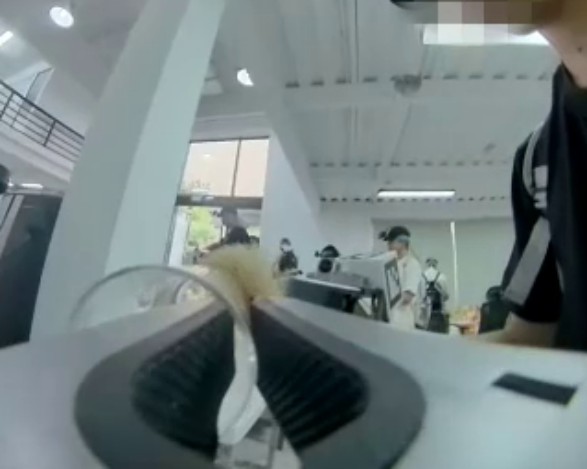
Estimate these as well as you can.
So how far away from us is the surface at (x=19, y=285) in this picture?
Maybe 728mm.

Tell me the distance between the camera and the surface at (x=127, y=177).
The depth is 553mm.

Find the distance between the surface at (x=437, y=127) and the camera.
2970mm or so.

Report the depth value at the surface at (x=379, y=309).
Its depth is about 309mm.

